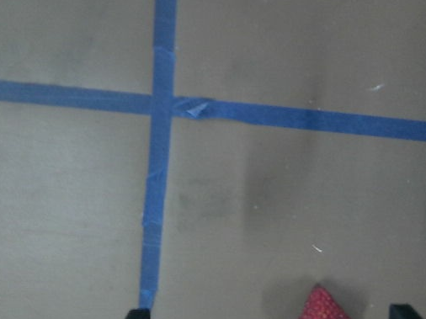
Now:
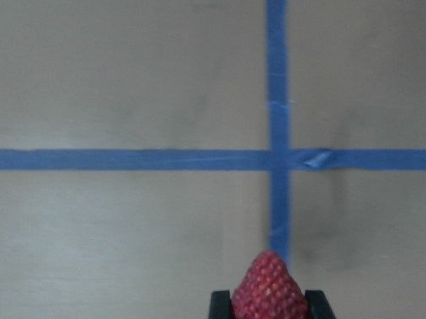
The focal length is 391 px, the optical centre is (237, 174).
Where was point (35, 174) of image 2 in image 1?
out of view
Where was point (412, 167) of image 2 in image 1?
[291, 126]
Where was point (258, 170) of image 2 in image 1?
[138, 113]
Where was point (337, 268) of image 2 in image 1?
[213, 215]
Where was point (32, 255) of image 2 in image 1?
out of view
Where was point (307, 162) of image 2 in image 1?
[189, 111]
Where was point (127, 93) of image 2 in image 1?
[10, 23]
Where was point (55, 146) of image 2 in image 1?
out of view
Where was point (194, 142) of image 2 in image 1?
[78, 80]
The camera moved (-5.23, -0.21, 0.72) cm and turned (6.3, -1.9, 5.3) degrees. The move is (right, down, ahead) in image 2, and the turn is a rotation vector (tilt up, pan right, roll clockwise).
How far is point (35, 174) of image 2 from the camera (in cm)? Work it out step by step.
Match in image 1: out of view, so can't triangulate
Depth ≈ 18.5 cm
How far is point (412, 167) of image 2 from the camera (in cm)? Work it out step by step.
Match in image 1: (291, 126)
Lens distortion: small
Without the rotation = (291, 126) rotated by (-6.3, 1.9, -5.3) degrees = (301, 164)
Shift in x = 301 − 412 = -111 px
Pixels from centre = 301 − 237 = 64 px
Depth = (focal length × move right − pixels from centre × move ahead) / shift = (391 × (-5.23) − 64 × 0.72) / (-111) = (-2044.93 − 46.08) / (-111) = -2091.01 / (-111) = 18.8 cm
